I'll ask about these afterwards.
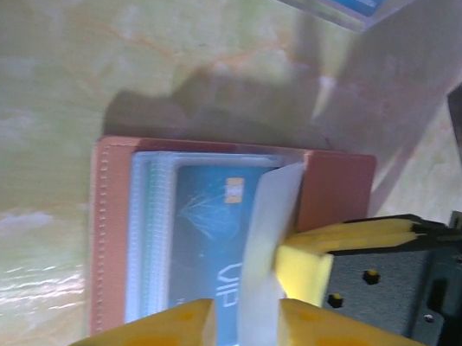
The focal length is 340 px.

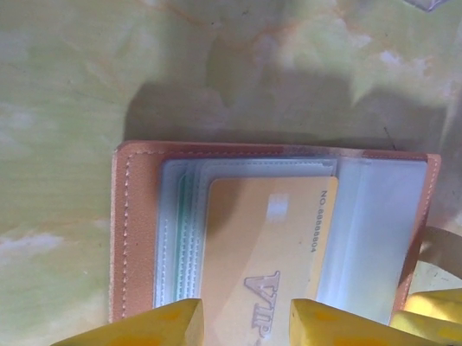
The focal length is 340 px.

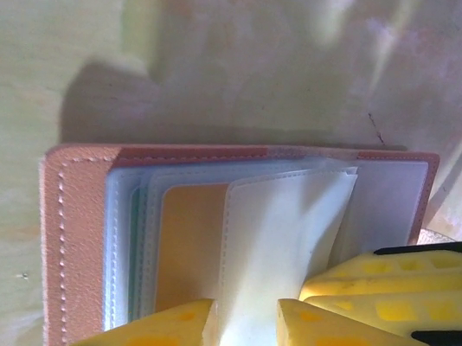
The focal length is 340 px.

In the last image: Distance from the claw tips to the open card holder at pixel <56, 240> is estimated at 5.0cm.
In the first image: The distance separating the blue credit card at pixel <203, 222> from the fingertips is 4.7cm.
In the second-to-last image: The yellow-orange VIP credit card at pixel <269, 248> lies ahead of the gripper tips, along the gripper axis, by 2.4cm.
